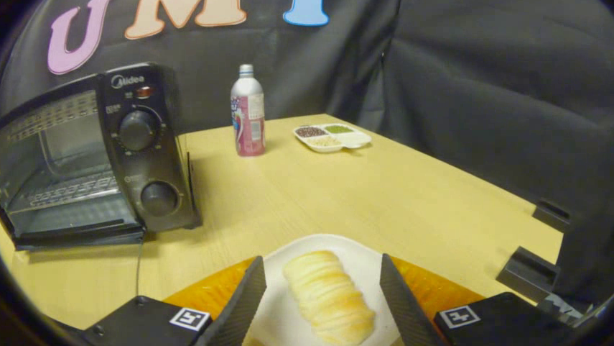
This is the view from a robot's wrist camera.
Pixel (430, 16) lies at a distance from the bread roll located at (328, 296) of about 97 centimetres.
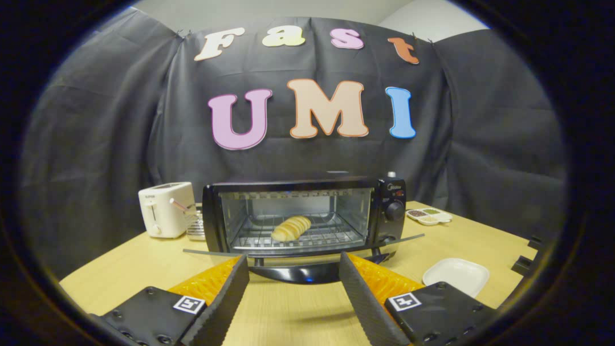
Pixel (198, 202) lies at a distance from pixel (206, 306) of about 85 centimetres.
